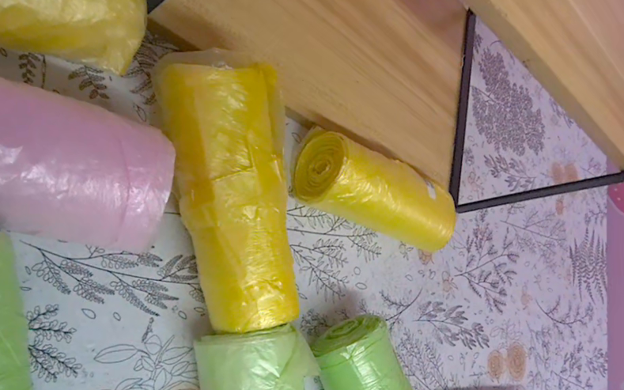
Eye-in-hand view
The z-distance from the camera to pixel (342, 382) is 13 inches.
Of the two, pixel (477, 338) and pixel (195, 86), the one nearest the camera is pixel (195, 86).
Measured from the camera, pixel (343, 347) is 13 inches away.
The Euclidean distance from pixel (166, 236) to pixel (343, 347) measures 5 inches.
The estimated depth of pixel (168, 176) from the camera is 11 inches.
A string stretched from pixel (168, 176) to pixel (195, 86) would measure 2 inches.
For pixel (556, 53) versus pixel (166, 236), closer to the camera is pixel (556, 53).
